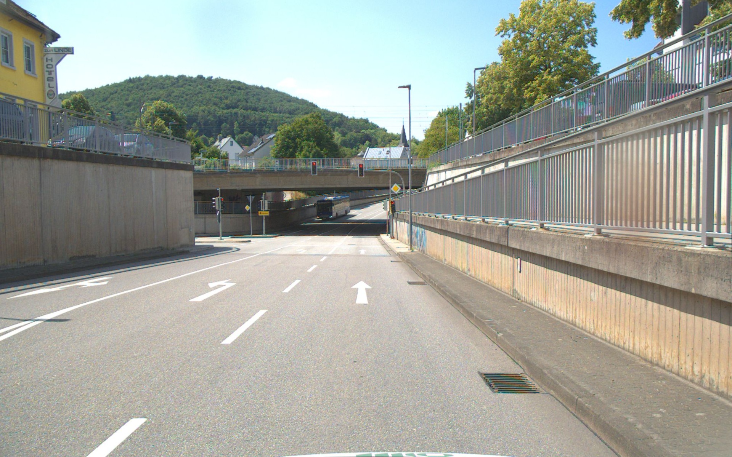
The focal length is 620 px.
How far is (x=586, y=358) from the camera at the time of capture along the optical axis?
6310mm

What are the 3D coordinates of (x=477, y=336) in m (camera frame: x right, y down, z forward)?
(1.45, 1.45, 8.43)

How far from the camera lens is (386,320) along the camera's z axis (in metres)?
9.79

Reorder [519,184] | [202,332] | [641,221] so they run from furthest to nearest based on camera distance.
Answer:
[519,184] > [202,332] > [641,221]

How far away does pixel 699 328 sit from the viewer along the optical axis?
532 cm

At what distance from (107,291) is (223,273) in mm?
5285

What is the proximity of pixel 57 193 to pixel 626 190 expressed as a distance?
1815 cm

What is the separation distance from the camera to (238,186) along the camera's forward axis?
2600 inches

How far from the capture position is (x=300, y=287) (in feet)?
48.4

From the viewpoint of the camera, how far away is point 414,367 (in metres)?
6.59

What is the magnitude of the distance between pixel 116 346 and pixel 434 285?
9.17m

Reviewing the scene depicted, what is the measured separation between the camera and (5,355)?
6.92 metres

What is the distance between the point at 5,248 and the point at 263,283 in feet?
24.1

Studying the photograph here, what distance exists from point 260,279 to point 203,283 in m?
1.65

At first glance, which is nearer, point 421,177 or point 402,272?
point 402,272

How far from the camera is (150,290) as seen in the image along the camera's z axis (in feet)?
45.0

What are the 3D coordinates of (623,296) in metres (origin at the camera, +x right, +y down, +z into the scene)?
(2.78, 0.75, 6.82)

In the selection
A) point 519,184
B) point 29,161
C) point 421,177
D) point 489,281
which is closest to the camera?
point 519,184

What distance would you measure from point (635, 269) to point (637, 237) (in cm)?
96

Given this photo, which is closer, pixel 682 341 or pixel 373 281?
pixel 682 341

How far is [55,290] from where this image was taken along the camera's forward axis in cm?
1359

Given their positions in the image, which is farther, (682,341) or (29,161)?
(29,161)

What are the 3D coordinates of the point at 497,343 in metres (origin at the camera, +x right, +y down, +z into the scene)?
(1.61, 1.46, 7.91)
